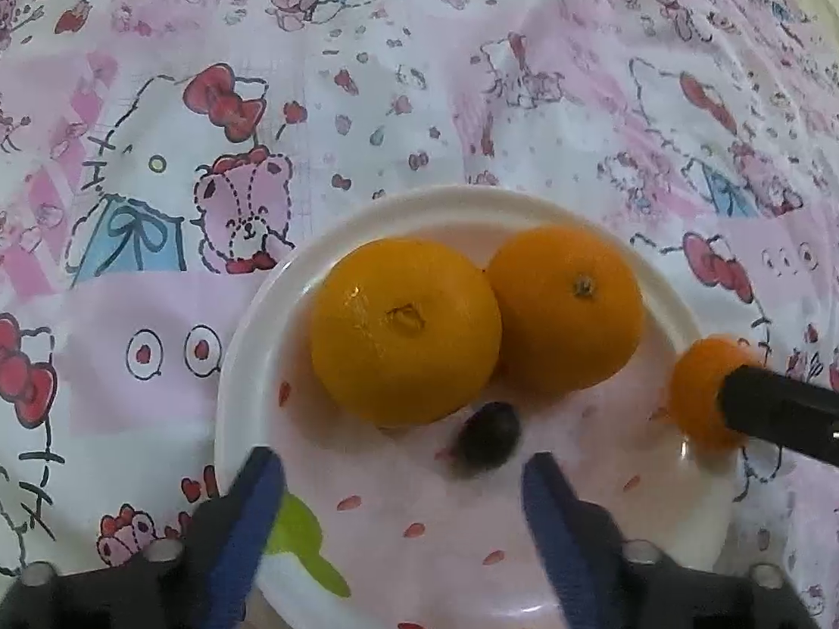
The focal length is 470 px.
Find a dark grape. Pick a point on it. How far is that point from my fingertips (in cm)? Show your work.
Where the fingertips would meet: pixel (398, 462), depth ≈ 13.1 cm
Dark grape: pixel (489, 434), depth ≈ 16.3 cm
Ahead = object depth - fingertip depth = 16.3 - 13.1 = 3.2 cm
Right of the fingertips ≈ 3.3 cm
Down from the fingertips ≈ -0.1 cm
Straight-line distance = √(ahead² + right² + down²) = √(3.2² + 3.3² + (-0.1)²) = 4.6 cm
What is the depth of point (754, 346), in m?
0.184
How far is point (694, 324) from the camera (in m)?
0.176
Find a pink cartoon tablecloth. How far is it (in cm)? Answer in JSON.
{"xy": [171, 82], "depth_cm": 20.0}
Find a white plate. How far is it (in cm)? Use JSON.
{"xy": [444, 582], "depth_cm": 14.8}
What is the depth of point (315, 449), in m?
0.158
